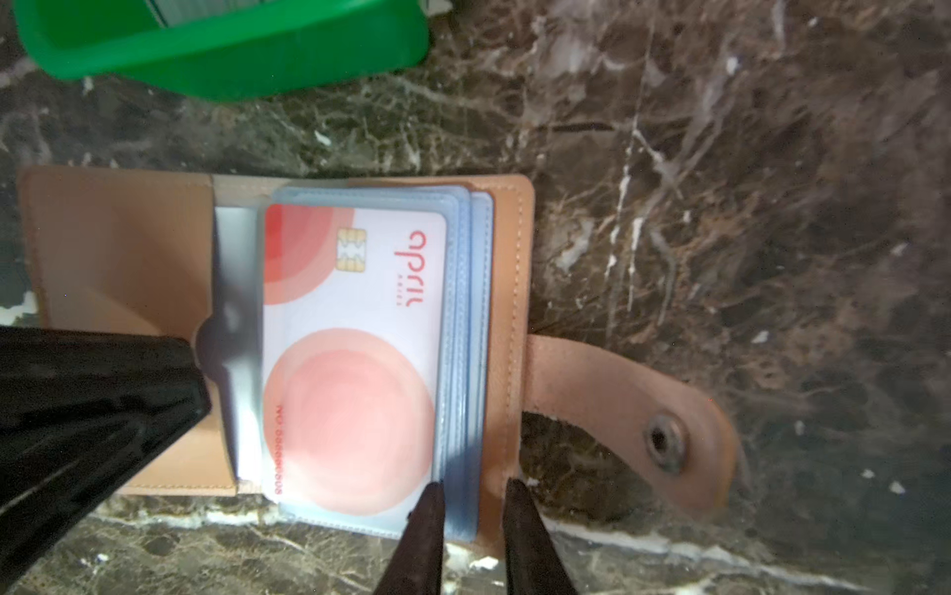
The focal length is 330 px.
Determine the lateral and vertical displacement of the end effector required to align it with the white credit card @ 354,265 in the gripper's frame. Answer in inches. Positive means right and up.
-1.2, 2.3

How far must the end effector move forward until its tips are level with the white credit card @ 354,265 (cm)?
1.8

